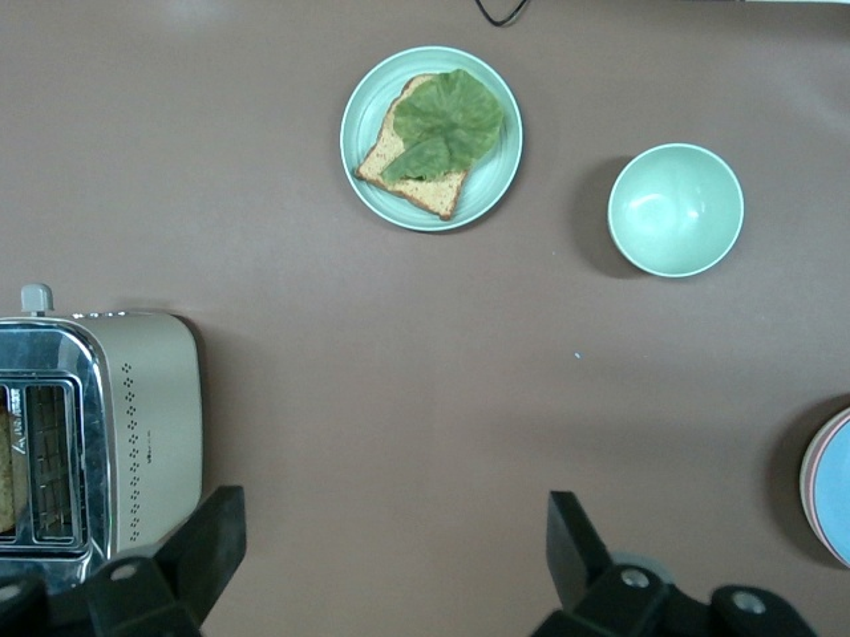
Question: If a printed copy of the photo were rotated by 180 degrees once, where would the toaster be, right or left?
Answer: right

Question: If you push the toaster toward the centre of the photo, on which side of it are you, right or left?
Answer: left

